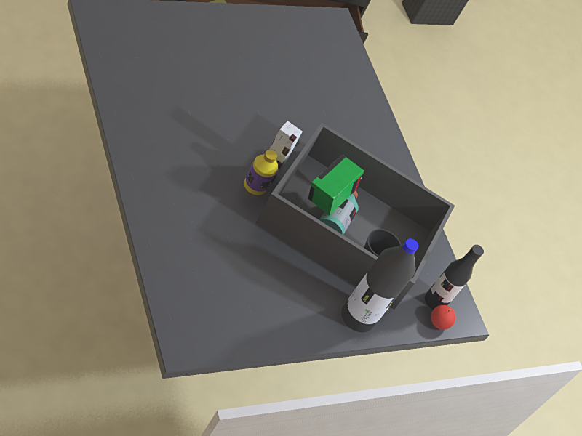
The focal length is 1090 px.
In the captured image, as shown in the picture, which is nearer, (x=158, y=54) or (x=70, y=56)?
(x=158, y=54)

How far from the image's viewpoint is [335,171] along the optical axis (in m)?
2.655

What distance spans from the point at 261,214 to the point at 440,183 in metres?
1.515

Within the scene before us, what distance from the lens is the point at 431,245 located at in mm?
2656

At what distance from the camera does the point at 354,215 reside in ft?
8.952

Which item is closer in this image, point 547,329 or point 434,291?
point 434,291

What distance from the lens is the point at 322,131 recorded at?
2.783 meters

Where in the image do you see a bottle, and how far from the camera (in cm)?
(261,173), 265.7 cm

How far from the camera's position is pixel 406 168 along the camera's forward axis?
2.958m

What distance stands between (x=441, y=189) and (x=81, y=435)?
168.1 cm

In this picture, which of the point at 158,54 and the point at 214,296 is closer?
the point at 214,296

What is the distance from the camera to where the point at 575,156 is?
4.369 meters

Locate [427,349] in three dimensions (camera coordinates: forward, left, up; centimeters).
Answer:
(354.3, -44.4, -42.8)

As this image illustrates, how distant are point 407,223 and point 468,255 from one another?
31.2cm

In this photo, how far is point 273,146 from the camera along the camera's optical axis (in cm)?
267.2

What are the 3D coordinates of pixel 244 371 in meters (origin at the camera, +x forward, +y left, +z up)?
(3.260, 0.141, -0.461)

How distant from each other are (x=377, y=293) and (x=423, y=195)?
41.6 cm

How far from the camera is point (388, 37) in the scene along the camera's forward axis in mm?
4411
